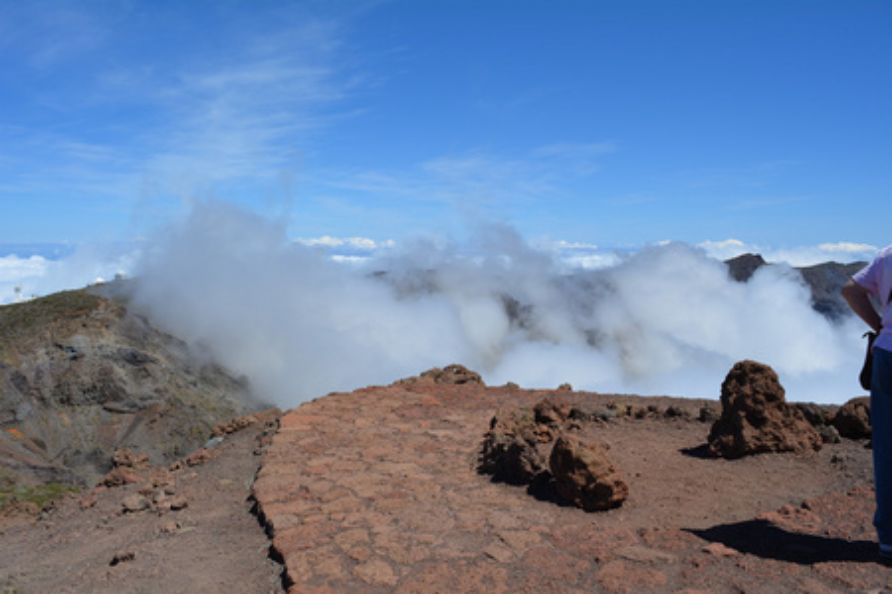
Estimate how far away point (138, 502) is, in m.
6.469
